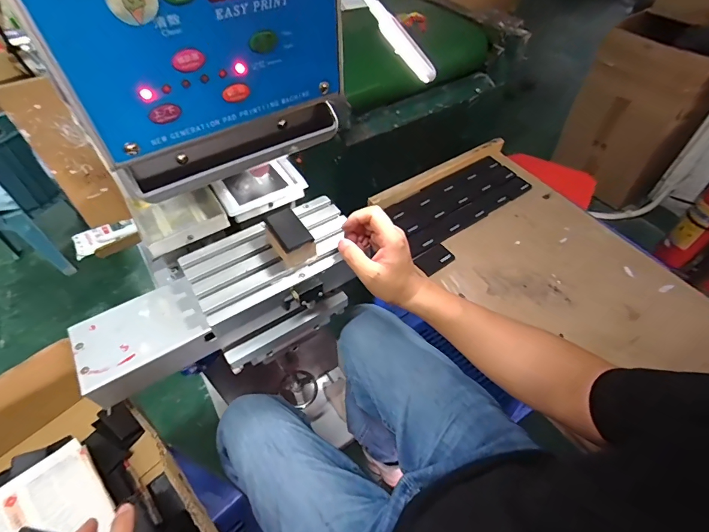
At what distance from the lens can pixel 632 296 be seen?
687mm

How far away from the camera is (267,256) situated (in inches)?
21.24

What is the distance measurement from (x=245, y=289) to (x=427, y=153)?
0.976 m

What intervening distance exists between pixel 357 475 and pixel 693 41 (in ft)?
6.078

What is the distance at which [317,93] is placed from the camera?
1.005 ft

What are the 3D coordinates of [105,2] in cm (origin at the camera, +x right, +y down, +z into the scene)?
(-13.0, -13.8, 20.1)

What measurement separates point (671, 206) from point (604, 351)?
1.353m

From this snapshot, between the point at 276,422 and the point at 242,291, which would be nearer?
the point at 242,291

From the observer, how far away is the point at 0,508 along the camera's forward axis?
1.564ft

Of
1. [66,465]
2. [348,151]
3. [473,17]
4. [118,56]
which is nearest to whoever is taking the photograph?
[118,56]

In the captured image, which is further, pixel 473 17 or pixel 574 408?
pixel 473 17

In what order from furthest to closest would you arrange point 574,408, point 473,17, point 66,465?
point 473,17 → point 66,465 → point 574,408

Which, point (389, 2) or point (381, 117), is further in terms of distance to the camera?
point (389, 2)

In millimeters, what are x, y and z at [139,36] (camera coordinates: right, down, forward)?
(-122, -131, 218)

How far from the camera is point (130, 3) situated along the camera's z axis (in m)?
0.206

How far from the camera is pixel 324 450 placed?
61.7 cm

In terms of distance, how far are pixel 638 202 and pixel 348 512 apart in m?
1.919

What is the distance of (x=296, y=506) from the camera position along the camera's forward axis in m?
0.537

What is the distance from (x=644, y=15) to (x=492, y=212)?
1379 millimetres

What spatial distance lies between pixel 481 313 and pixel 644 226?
1701 millimetres

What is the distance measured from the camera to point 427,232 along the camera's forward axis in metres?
0.757

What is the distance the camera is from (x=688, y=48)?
139.5 cm

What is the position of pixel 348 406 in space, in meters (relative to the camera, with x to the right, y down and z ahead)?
(-0.013, 0.332, 0.908)
